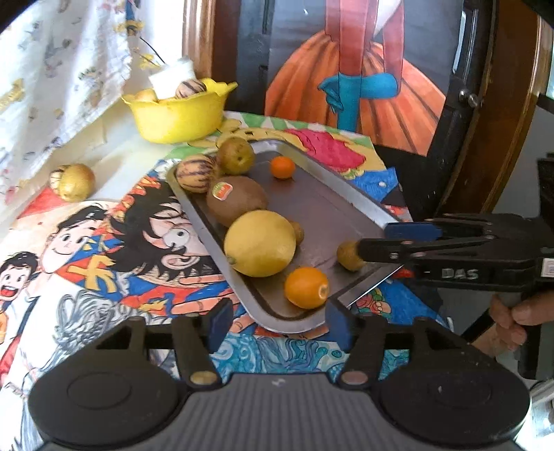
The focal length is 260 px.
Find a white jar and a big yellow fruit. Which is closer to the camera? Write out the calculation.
White jar: pixel (166, 80), depth ≈ 33.7 cm
Big yellow fruit: pixel (260, 241), depth ≈ 19.2 cm
Comparison: 19.2 < 33.7
Closer to the camera: big yellow fruit
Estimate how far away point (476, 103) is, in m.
0.570
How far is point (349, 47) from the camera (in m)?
0.576
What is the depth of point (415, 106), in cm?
67.5
